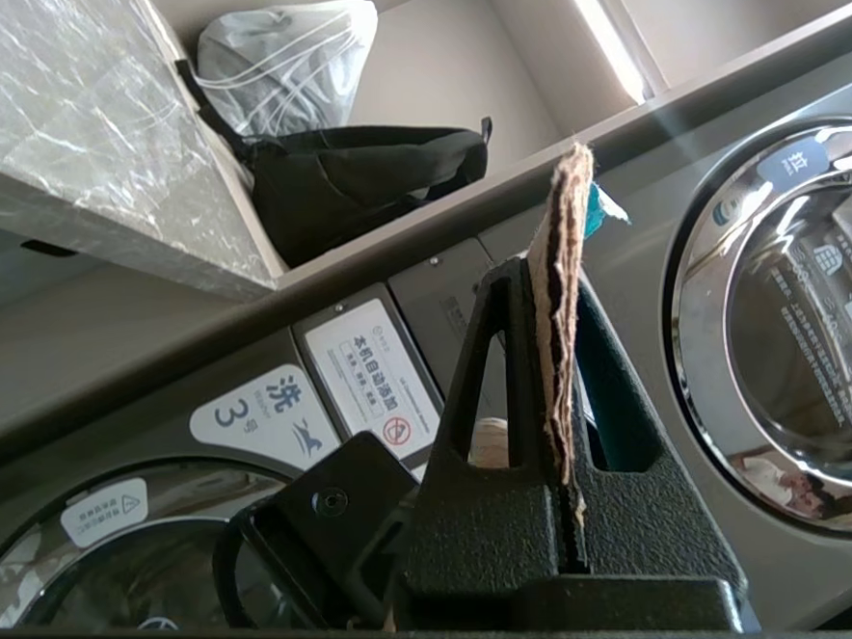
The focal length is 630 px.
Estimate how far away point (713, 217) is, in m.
0.753
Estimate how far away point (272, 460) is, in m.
0.749
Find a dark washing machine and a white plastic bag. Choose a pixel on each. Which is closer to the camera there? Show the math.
Dark washing machine: at (842, 274), depth ≈ 76.3 cm
White plastic bag: at (280, 52), depth ≈ 96.0 cm
Compare the depths: 76.3 < 96.0
Answer: dark washing machine
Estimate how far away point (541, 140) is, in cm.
104.4
